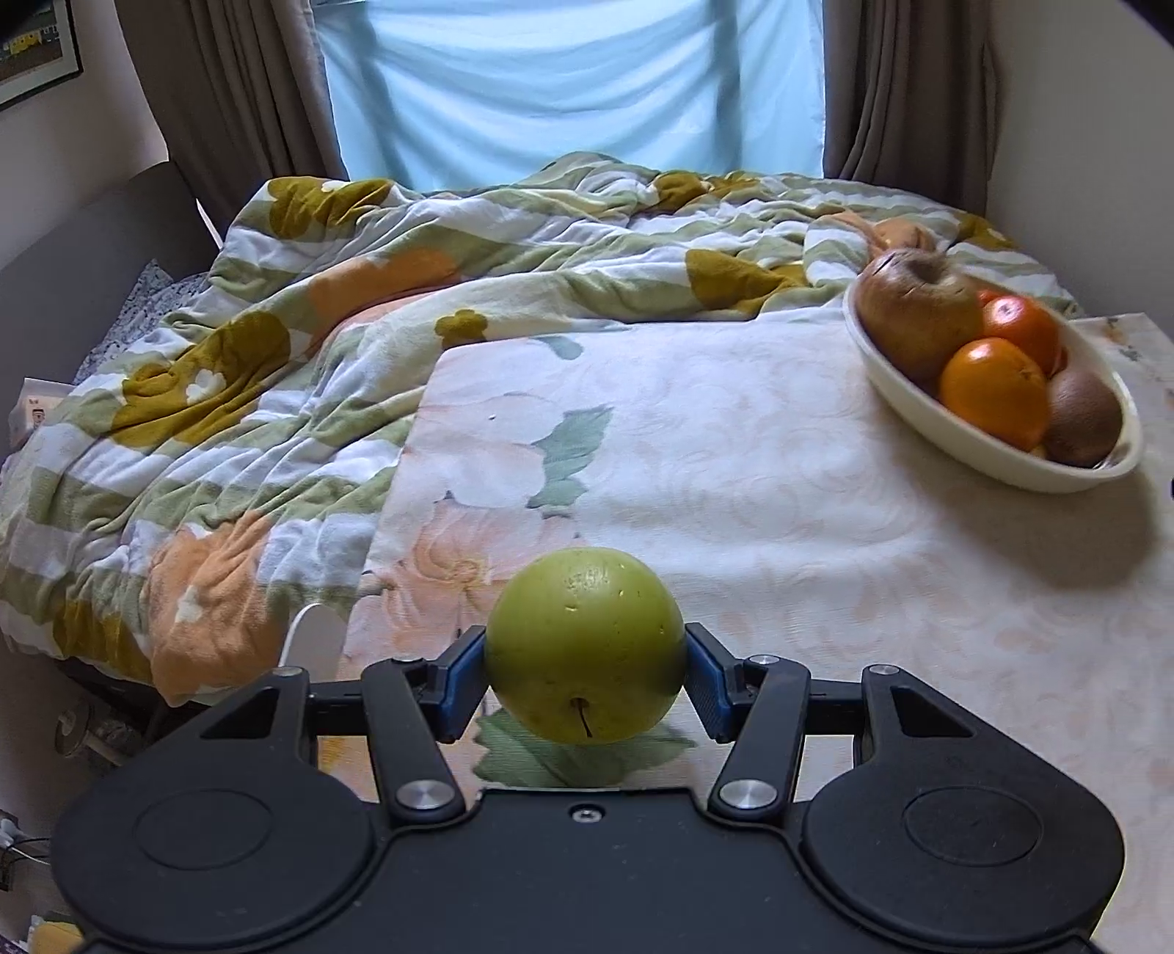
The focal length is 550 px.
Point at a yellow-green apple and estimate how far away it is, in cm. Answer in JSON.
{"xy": [584, 645], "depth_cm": 11.7}
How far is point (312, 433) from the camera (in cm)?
58.6
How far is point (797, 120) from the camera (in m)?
1.122
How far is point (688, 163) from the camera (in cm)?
123.0
